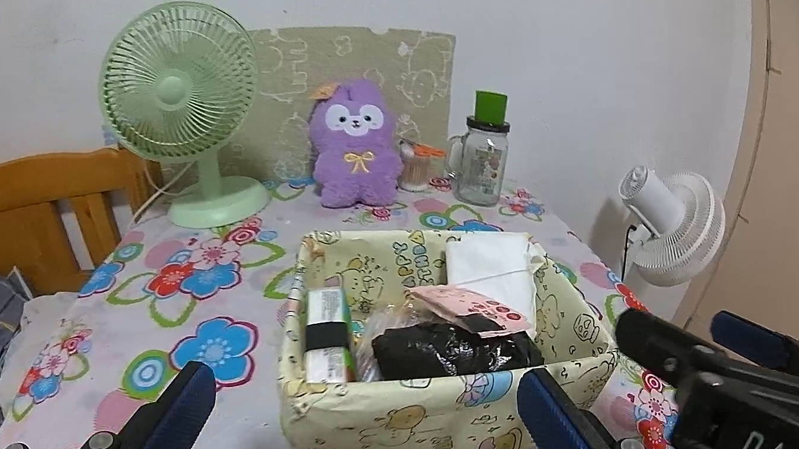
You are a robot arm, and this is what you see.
An arm moving in from the image's right side grabs the first object it reaches horizontally. Which is it, the white fan at pixel 669,227 or the purple plush?
The white fan.
Suppose one were moved onto the camera's line of sight to the other, both keeping their distances. Which of the white folded pack or the green lid would be blocked?
The green lid.
If detections are sorted by top-left-origin y in descending order, which comes first, the white folded pack or the green lid?
The white folded pack.
If the white fan at pixel 669,227 were slid straight toward the purple plush, would it move left or right across the image?
Left.
Looking at this photo, which side of the green desk fan at pixel 184,114 holds the green lid, left or right?
Right.
